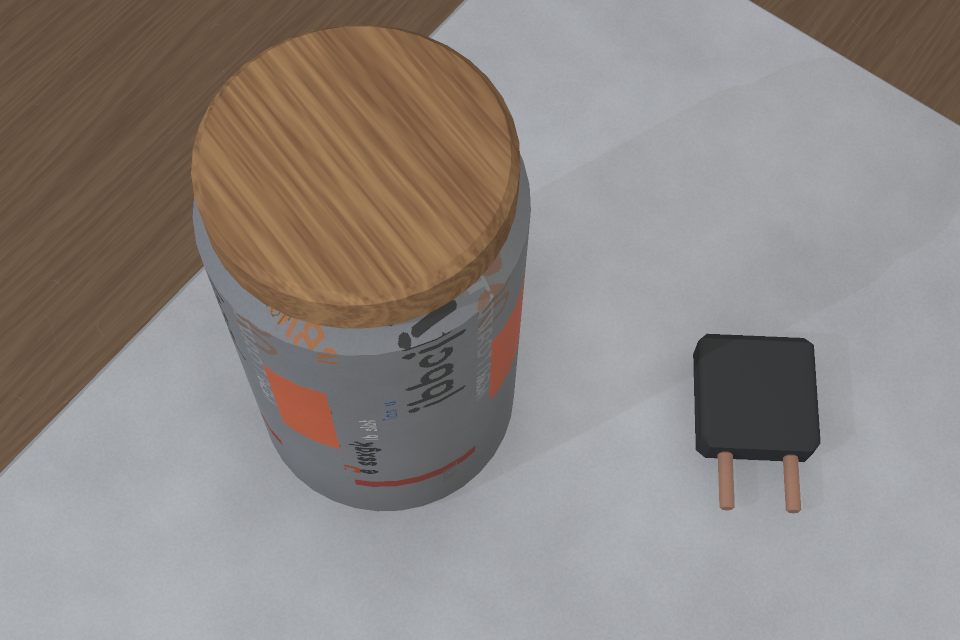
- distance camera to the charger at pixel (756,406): 39 cm
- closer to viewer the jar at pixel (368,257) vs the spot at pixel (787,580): the jar at pixel (368,257)
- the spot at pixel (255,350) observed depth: 30 cm
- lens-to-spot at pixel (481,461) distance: 38 cm
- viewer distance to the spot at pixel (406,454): 34 cm
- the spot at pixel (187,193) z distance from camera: 123 cm
